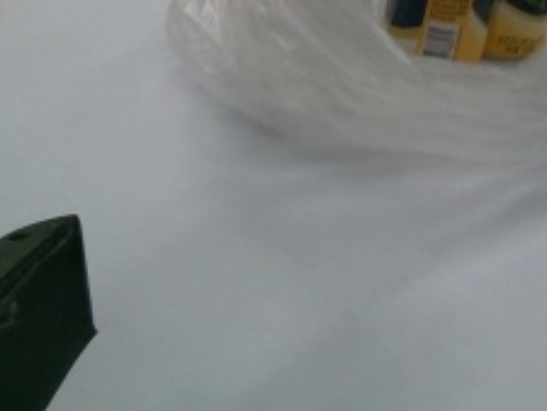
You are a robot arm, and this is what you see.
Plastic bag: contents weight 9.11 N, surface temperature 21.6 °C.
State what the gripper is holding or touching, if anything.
The gripper doesn't appear to be holding or touching anything in view.

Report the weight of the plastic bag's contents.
The plastic bag's contents weigh 9.11 N.

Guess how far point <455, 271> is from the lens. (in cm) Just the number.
22

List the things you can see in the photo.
In view are a translucent plastic bag, some yellow and dark containers, a white surface, and part of a dark gripper.

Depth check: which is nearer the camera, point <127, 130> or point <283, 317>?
point <283, 317>

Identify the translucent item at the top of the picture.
It is a plastic bag.

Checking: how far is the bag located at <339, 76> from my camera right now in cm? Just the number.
31

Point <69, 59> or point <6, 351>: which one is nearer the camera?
point <6, 351>

